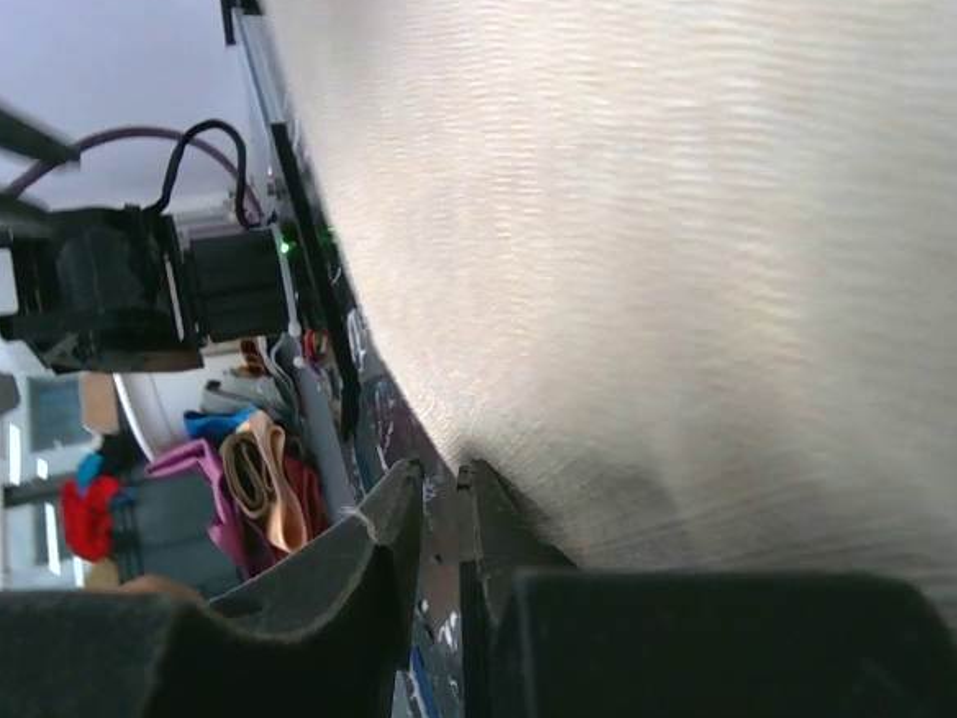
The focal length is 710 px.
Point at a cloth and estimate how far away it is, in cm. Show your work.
Position in the image: (82, 505)
Endpoints: (90, 482), (90, 561)
Size in pixels = 561 − 482 = 79 px
Actual size ≈ 22.8 cm
Distance = focal length × actual size / size in pixels = 710 × 22.8 / 79 = 204.9 cm
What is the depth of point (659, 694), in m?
0.030
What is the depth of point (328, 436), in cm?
50.9
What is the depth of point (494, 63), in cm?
10.9
